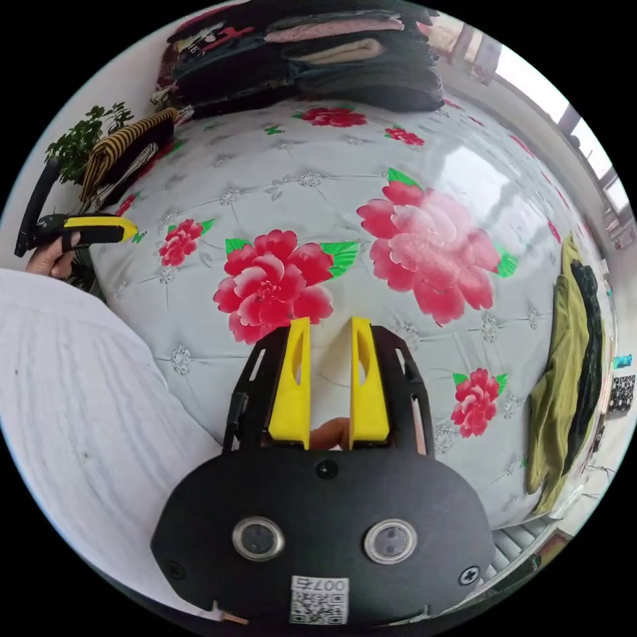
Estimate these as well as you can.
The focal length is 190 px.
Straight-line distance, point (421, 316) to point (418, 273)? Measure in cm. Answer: approximately 5.3 centimetres
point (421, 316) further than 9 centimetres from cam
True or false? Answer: true
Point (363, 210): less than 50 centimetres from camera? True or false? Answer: true
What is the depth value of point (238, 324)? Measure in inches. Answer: approximately 7.7 inches
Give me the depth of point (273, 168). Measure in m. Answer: approximately 0.246 metres
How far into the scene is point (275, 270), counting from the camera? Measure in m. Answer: approximately 0.205 metres
